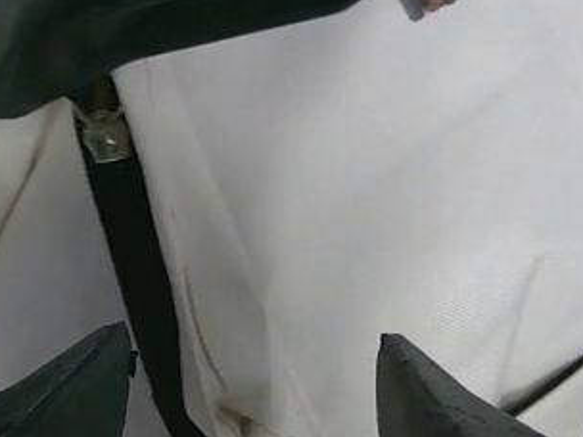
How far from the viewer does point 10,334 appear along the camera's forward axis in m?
0.156

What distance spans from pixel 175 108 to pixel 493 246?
0.103 metres

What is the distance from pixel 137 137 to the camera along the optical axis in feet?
0.557

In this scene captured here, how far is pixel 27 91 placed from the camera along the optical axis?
14.0 cm

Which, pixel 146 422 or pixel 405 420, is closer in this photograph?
pixel 405 420

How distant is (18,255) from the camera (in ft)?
0.521

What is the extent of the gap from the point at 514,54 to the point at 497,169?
39 mm

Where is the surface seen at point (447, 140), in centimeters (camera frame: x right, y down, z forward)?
(4.8, -2.4, 23.3)

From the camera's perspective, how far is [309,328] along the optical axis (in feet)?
0.663

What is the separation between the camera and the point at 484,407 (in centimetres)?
10.4

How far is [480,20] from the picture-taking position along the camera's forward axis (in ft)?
0.799

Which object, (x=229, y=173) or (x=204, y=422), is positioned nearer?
(x=204, y=422)

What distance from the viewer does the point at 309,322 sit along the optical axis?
20.2 centimetres

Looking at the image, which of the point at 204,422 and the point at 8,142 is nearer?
the point at 8,142

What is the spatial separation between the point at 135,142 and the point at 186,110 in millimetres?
34

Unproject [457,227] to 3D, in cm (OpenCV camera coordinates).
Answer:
(4.9, 0.3, 22.3)

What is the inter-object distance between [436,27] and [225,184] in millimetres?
90

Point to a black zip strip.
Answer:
(140, 313)
